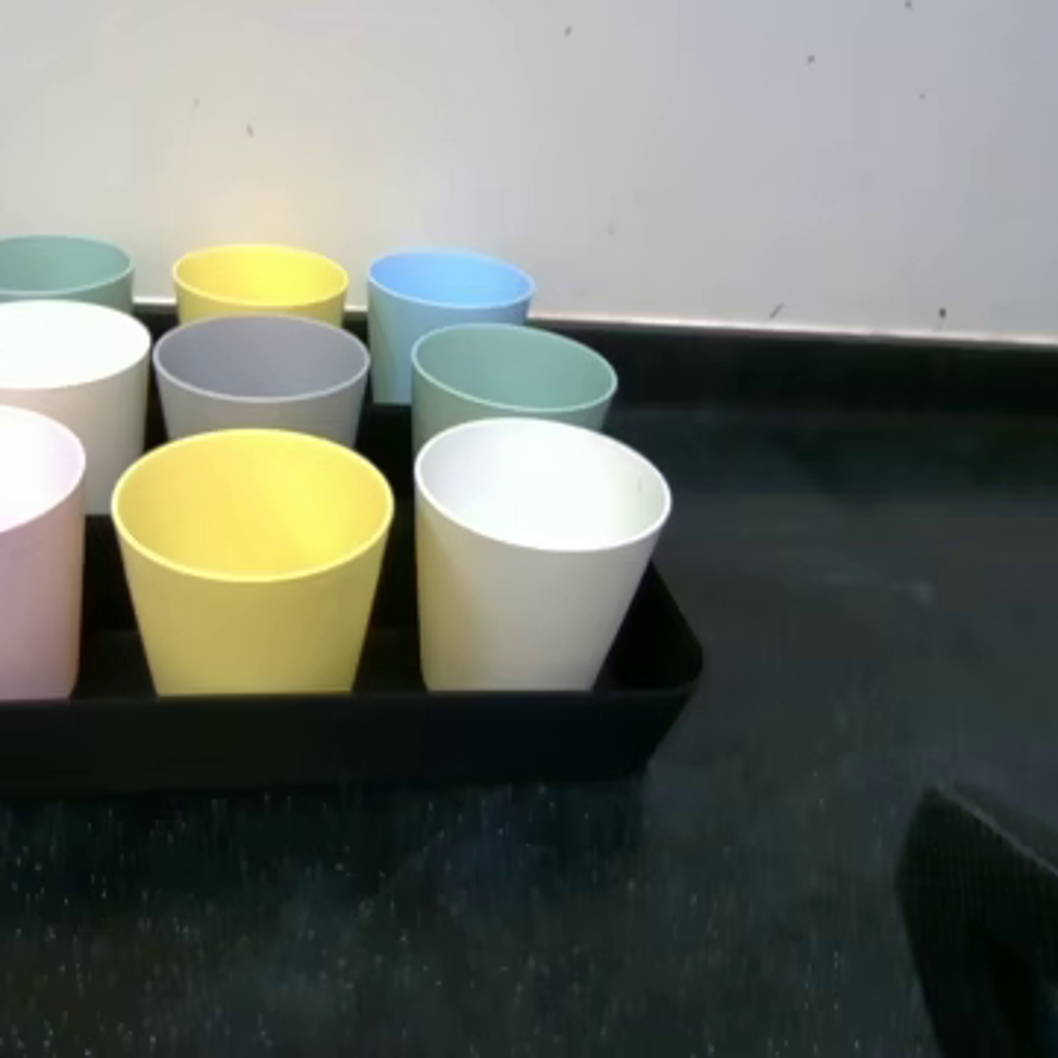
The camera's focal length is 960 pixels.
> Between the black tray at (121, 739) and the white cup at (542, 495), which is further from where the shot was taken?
The white cup
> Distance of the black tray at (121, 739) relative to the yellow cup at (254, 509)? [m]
0.082 meters
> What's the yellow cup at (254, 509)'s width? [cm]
6.7 centimeters
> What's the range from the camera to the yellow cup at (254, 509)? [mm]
306 millimeters
